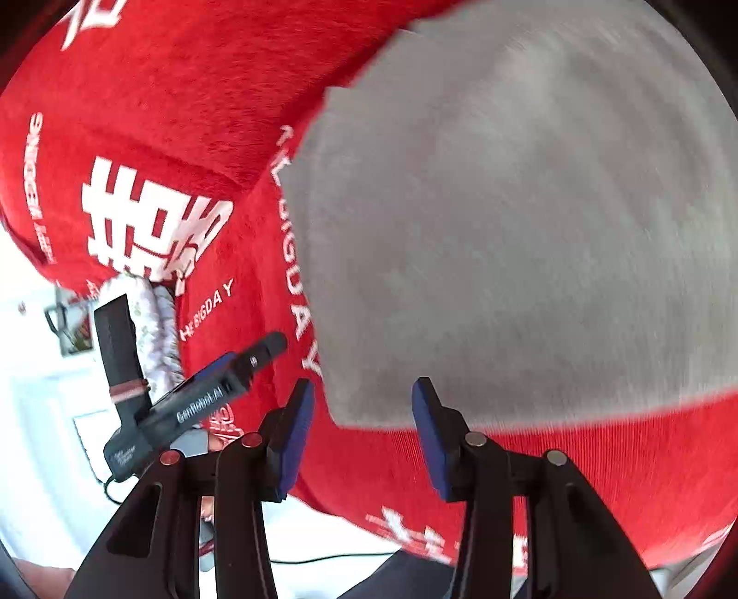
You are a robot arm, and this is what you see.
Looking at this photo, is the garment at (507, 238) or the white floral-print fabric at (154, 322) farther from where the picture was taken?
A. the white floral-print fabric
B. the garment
A.
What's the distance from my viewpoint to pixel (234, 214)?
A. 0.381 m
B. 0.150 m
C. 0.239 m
A.
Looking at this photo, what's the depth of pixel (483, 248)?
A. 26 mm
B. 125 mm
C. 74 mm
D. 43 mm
B.
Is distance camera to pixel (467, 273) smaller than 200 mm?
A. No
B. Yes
B.
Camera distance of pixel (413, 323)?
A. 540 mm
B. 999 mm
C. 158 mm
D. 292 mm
C.
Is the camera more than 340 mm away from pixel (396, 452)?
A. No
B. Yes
A.
